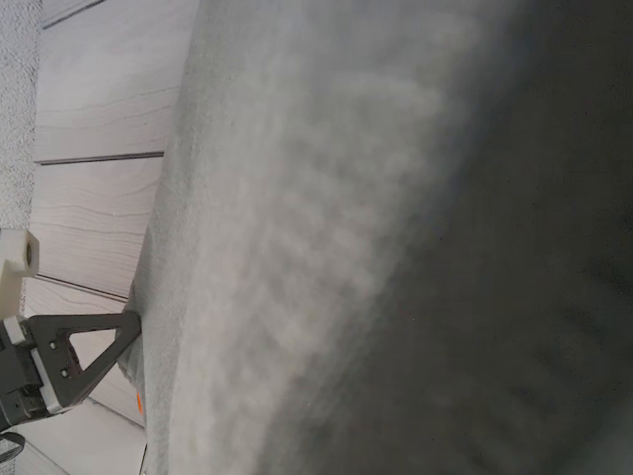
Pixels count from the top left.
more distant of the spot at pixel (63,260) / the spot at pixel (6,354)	spot at pixel (63,260)
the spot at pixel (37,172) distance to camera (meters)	0.453
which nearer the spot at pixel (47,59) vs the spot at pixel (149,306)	spot at pixel (149,306)
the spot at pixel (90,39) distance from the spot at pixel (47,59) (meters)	0.051
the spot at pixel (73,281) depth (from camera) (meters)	0.495
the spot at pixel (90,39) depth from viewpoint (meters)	0.442
